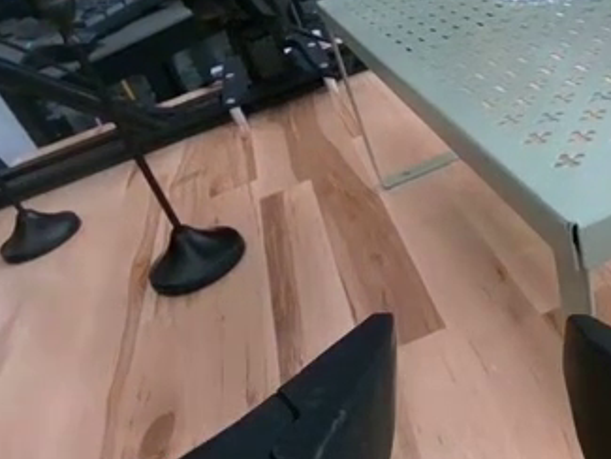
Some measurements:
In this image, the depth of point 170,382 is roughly 36 centimetres.
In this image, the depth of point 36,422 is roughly 38 centimetres.
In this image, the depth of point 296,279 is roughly 39 centimetres.
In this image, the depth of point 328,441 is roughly 6 centimetres.
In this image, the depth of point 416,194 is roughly 42 centimetres.
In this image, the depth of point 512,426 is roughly 24 centimetres.
